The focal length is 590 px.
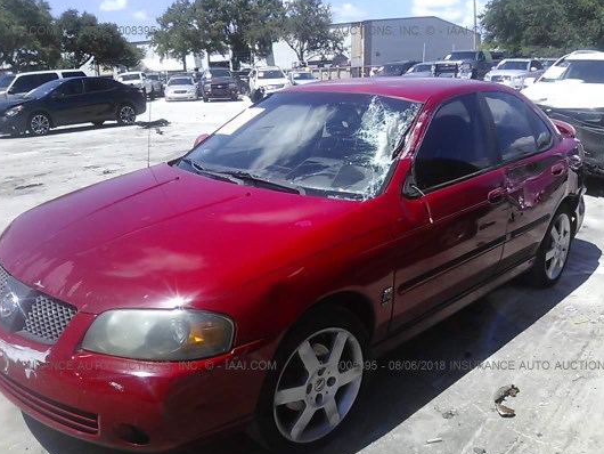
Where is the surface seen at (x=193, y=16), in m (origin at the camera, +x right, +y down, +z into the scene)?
(-11.58, -22.37, 63.11)

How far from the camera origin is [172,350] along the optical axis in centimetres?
222

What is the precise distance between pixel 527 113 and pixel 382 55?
64015mm

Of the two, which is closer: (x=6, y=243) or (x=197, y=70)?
(x=6, y=243)

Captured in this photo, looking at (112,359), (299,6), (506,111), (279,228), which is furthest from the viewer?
(299,6)

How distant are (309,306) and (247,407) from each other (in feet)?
1.59

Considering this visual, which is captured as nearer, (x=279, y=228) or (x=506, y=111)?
(x=279, y=228)

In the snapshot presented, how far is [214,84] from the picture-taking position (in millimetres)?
31001

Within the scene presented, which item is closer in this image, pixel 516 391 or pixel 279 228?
pixel 279 228

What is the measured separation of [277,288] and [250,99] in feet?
99.3

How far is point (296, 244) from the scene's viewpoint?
8.34 ft

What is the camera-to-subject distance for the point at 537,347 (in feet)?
12.6

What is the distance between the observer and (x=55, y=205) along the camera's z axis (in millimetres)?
3290

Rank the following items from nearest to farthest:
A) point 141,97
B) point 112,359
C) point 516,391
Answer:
point 112,359 → point 516,391 → point 141,97

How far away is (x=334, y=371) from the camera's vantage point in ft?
9.15

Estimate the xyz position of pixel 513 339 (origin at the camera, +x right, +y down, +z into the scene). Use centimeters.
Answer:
(140, 74, 394)

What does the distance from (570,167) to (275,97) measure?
7.68 feet

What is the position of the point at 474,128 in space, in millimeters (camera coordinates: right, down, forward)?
(1082, -618, 3733)

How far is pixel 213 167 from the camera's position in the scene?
11.8 feet

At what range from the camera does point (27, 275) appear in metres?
2.57

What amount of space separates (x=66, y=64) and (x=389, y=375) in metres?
51.2

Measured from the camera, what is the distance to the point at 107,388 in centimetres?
220

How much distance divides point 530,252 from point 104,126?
16.5 meters
